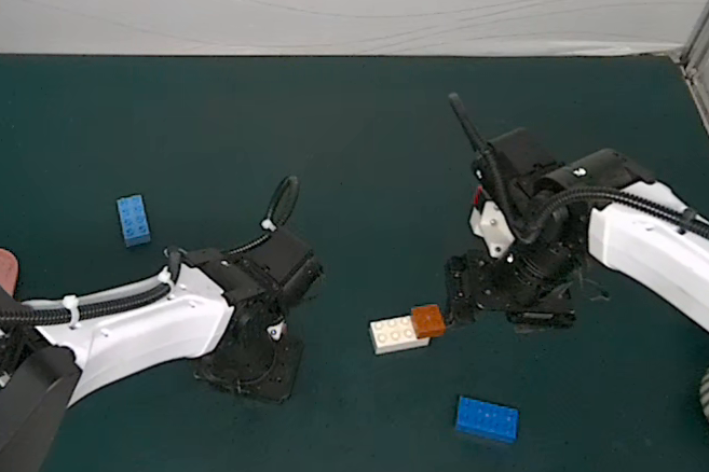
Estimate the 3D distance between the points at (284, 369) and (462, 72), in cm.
63.9
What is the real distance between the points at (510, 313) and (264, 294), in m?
0.249
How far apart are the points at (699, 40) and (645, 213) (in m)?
0.783
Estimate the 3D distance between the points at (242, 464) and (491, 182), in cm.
41.5
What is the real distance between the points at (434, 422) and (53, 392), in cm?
54.7
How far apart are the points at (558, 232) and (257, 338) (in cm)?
27.1
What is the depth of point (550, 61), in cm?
125.9
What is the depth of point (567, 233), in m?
0.631
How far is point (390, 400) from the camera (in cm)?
89.9
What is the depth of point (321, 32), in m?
1.216
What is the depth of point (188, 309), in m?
0.603
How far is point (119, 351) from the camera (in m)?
0.528
